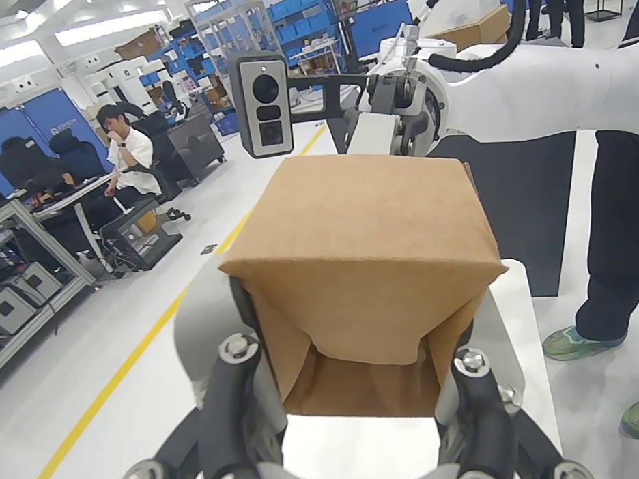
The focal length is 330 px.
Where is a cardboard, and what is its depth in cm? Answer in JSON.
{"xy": [364, 265], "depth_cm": 9.3}
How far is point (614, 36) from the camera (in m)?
3.537
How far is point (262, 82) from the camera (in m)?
0.217
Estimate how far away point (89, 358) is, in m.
1.994
